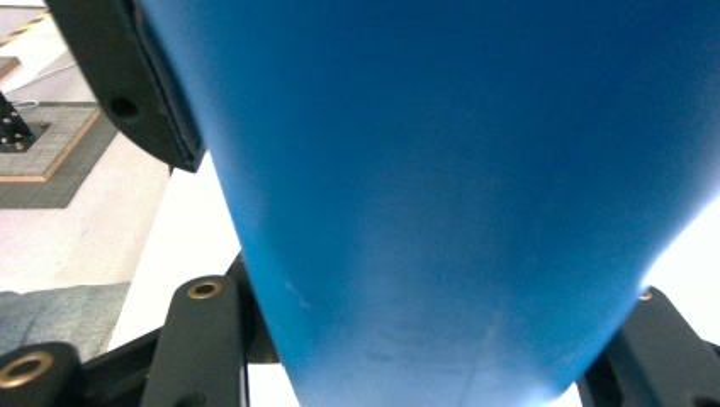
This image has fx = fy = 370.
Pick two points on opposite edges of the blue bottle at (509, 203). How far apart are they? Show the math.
True span ≈ 6.1 cm
Opposite edges: (228, 203), (705, 203)
Span in the image = 705 − 228 = 477 px
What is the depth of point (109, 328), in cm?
29.2
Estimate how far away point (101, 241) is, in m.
1.019
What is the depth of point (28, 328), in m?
0.279
